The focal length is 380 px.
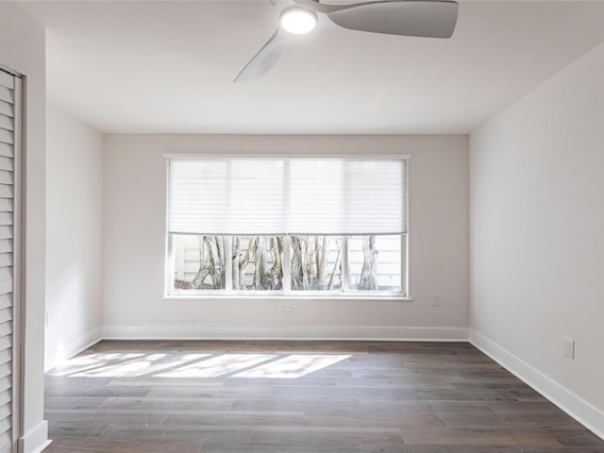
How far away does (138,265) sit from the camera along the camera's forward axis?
4.37m

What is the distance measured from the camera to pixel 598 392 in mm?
2395

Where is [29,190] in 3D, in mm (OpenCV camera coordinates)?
(-1440, -188, 2017)

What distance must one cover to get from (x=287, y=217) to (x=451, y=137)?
2.07 m

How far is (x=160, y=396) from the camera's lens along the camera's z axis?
287cm

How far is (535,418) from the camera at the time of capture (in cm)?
258

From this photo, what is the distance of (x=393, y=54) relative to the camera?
8.07ft

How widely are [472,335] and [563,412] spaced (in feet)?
5.27

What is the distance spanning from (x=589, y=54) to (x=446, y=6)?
160 centimetres

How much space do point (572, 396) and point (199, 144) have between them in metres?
4.06

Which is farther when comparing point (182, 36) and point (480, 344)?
point (480, 344)

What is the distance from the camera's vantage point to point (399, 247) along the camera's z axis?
4.51 m

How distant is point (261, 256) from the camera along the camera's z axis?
14.9 feet

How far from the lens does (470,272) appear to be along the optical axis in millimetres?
4345

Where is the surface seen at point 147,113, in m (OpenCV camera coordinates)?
(-1.47, -1.07, 3.63)

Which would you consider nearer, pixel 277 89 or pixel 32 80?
pixel 32 80

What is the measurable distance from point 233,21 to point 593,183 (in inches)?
93.9

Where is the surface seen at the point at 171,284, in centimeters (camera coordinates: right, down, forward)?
(-153, 68, 449)

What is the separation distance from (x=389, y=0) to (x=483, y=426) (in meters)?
2.50

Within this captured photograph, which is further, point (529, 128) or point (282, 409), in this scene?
point (529, 128)

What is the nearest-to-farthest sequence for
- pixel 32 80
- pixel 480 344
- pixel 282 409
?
1. pixel 32 80
2. pixel 282 409
3. pixel 480 344

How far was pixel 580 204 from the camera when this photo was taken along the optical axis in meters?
2.55

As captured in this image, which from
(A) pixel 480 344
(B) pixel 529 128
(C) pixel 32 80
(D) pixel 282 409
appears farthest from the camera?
(A) pixel 480 344
